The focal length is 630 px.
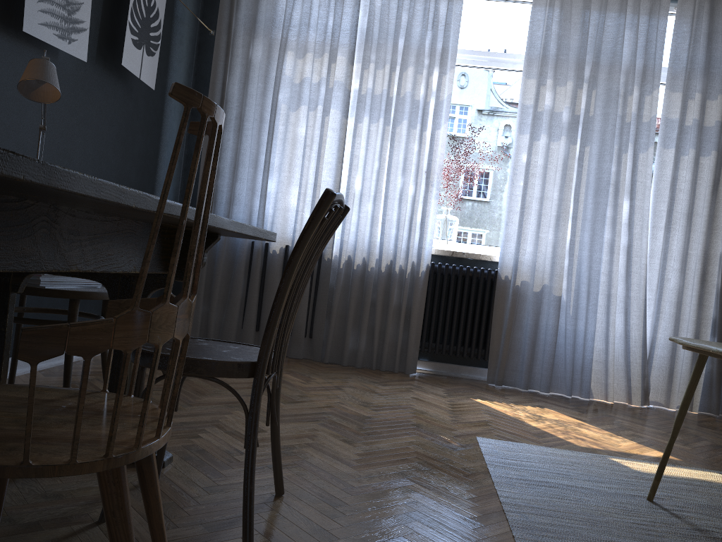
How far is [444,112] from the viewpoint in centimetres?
404

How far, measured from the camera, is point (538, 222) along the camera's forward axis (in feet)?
13.1

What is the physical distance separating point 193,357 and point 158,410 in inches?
15.2

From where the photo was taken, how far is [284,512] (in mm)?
1599

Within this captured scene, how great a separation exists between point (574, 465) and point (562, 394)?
1.70 metres

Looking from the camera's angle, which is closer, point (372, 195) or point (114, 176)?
point (114, 176)

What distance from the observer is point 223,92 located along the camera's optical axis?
164 inches

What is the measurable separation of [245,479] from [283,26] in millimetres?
3461

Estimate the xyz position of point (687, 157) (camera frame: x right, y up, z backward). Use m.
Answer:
(2.03, 0.76, -3.88)

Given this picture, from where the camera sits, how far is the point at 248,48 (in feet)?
13.6

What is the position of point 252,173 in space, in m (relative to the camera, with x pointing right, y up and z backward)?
(-0.72, 0.71, -4.14)

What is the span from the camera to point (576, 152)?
3.97 metres

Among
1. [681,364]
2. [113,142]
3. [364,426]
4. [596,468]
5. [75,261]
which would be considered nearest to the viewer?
[75,261]

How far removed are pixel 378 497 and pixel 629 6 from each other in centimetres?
358

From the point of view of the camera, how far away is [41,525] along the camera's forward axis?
1.37 metres

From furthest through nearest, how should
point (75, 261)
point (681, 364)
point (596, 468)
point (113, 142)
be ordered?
point (681, 364)
point (113, 142)
point (596, 468)
point (75, 261)

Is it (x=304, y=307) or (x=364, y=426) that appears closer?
(x=364, y=426)

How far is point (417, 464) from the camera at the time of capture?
2.14 m

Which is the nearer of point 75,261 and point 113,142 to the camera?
point 75,261

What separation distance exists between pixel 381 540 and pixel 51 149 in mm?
2328

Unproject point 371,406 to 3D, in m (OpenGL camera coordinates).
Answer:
(0.05, -0.60, -2.98)

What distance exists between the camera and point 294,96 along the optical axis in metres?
4.11

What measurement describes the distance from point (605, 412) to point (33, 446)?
11.0ft
